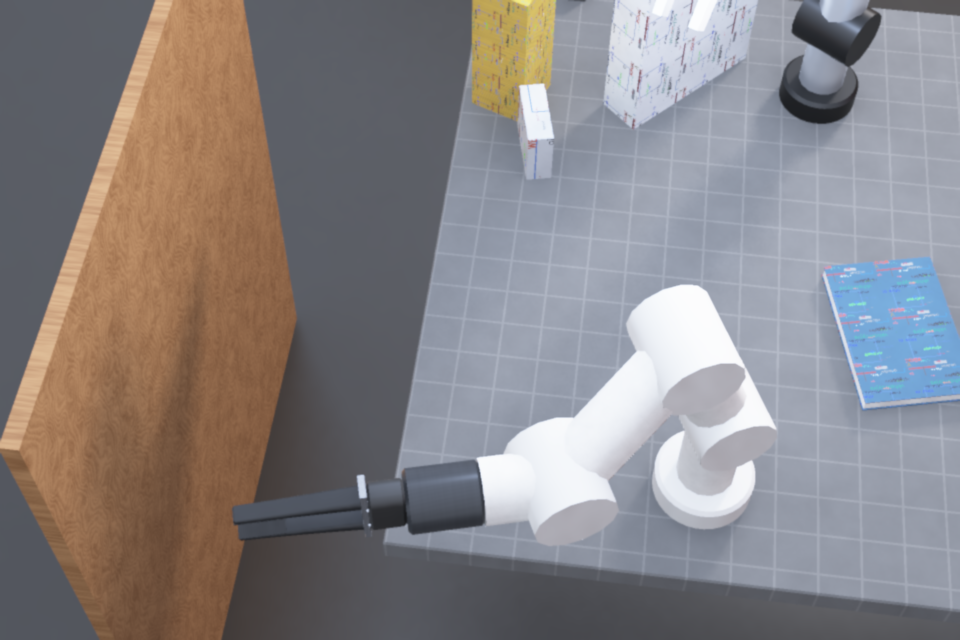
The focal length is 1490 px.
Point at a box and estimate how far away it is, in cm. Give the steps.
Location: (535, 131)
Endpoints: (528, 85), (542, 177)
Size in pixels = √((542 - 528)² + (177 - 85)²) = 93 px
Actual size ≈ 10.8 cm
Distance from the camera = focal length × actual size / size in pixels = 1490 × 10.8 / 93 = 173.0 cm
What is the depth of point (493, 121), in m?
1.807
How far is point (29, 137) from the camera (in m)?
2.952
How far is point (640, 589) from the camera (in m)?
2.418
